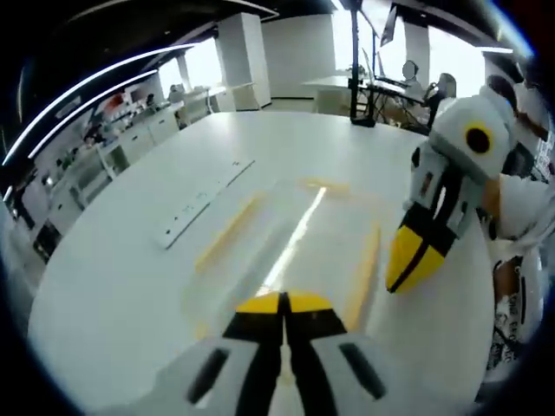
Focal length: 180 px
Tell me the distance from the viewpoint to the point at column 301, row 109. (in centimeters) 371.3 centimeters
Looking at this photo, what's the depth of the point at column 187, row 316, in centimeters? 18.6 centimeters
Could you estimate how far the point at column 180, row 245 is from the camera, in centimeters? 27.3 centimeters
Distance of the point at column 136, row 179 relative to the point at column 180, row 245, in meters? 0.426 meters
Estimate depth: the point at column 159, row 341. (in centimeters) 15.4 centimeters
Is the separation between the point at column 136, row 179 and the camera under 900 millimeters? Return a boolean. true
